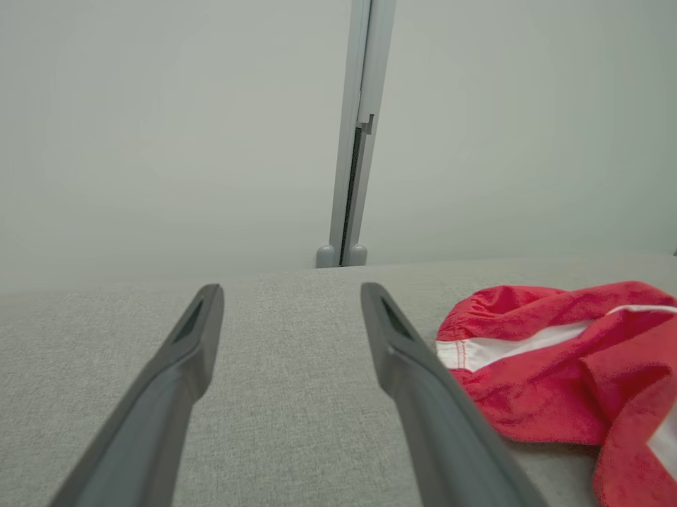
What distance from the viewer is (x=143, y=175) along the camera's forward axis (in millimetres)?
589

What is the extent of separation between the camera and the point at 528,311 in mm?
245

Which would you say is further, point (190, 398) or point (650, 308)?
point (650, 308)

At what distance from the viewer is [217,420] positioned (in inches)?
8.33

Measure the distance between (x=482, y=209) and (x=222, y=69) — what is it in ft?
2.001

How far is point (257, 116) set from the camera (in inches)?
23.71

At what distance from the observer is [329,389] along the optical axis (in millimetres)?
245

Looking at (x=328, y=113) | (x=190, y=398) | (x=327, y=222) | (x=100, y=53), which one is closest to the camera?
(x=190, y=398)

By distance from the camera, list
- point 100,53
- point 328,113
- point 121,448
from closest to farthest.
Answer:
point 121,448
point 100,53
point 328,113

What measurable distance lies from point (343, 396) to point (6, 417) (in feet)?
0.744

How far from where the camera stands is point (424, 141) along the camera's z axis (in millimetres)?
707

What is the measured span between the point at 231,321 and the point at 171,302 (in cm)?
7.5

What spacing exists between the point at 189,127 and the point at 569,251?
95.2cm

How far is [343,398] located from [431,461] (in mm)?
188

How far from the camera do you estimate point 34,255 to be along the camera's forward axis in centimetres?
59.4

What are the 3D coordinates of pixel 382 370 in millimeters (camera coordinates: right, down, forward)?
(11, 29, 85)

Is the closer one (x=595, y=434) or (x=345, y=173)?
(x=595, y=434)

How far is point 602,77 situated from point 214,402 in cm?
92.2

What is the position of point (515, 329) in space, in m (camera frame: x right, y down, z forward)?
(0.119, 0.051, 0.242)

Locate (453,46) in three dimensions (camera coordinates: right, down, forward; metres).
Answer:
(0.200, -0.365, 0.637)

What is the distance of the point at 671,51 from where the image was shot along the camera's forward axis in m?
0.750

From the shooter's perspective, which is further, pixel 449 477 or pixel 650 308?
pixel 650 308

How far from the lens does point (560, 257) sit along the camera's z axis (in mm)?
542
